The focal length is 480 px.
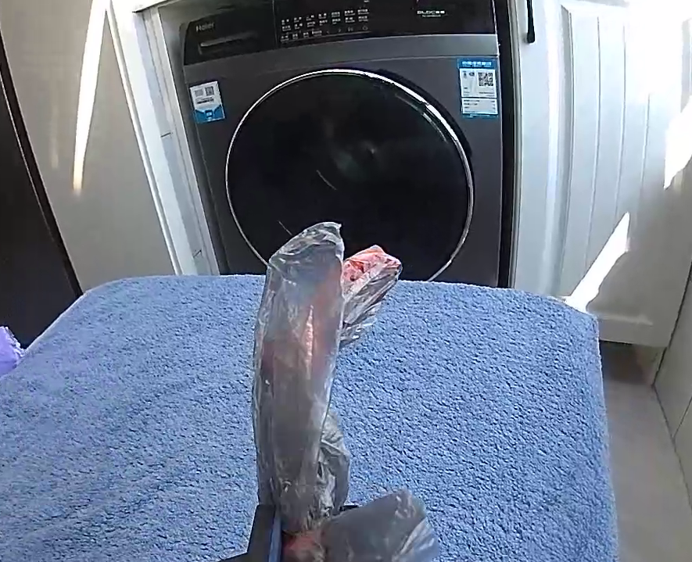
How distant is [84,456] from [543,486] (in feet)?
1.11

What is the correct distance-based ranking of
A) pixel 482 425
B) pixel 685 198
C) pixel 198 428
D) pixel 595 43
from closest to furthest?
pixel 482 425
pixel 198 428
pixel 595 43
pixel 685 198

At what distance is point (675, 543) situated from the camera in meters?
0.63

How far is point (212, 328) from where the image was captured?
18.25 inches

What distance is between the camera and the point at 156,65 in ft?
2.94

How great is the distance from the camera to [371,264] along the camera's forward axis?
0.14 metres

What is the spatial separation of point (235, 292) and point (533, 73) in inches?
25.74

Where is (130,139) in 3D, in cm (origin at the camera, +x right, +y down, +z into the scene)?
(-42.0, -30.9, 88.7)

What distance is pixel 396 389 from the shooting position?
0.36m

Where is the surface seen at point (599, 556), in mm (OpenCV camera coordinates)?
(150, 145, 214)

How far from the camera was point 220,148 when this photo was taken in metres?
0.94

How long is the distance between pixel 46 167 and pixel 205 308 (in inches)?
30.59

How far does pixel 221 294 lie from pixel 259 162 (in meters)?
0.47

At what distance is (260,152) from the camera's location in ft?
2.97

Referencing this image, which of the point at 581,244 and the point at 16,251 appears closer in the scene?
the point at 581,244

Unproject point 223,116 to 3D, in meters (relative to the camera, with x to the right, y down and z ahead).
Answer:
(-0.231, -0.338, 0.902)

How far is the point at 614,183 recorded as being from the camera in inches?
32.24

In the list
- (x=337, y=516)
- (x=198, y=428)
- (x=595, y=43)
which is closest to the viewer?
(x=337, y=516)

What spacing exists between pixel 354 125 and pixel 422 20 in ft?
0.77

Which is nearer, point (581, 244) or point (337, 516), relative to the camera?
point (337, 516)

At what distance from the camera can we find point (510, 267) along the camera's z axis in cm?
96.0

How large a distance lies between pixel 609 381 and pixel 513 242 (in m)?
0.44

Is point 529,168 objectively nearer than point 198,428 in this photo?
No
